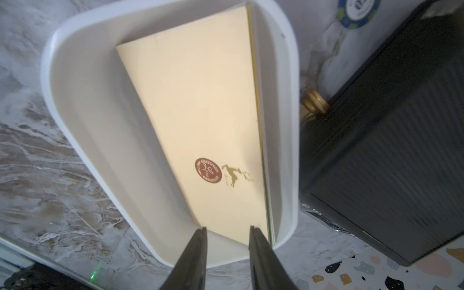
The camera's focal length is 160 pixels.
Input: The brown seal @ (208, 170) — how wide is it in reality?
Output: 0.030 m.
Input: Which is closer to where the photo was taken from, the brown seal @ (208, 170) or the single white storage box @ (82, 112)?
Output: The single white storage box.
